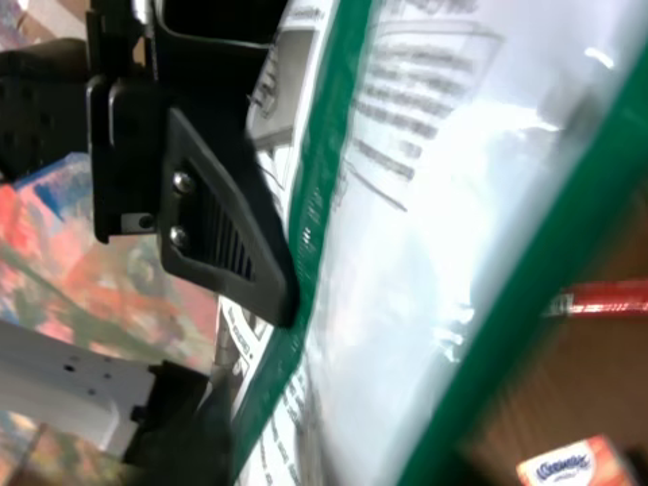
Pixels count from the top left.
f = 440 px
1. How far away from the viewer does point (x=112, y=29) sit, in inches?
7.9 inches
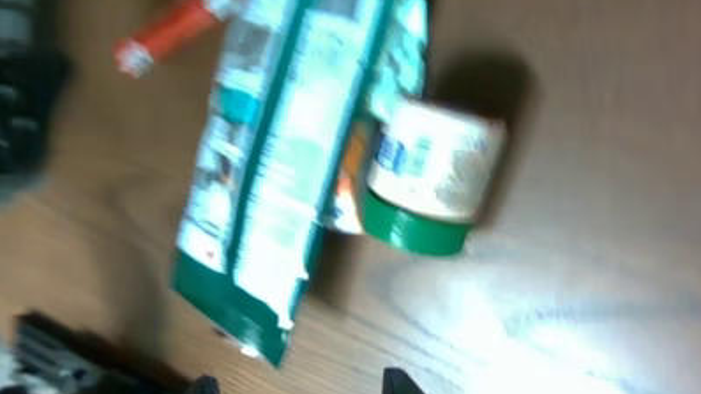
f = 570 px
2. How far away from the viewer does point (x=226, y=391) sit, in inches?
19.5 inches
